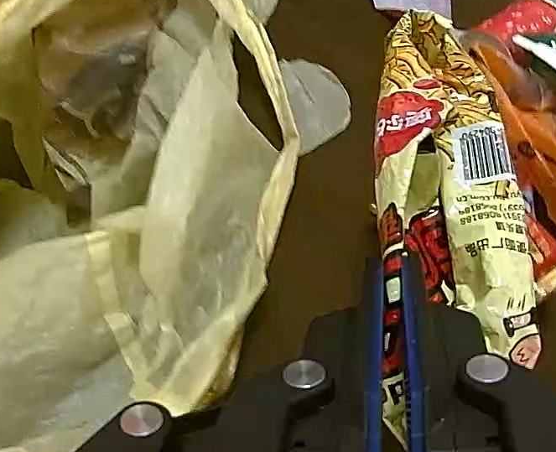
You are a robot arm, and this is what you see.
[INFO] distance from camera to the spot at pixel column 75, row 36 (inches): 10.2
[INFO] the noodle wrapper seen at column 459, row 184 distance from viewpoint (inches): 5.1
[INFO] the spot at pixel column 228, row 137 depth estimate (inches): 8.2
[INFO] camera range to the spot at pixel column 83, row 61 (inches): 10.1
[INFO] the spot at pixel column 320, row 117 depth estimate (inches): 10.1
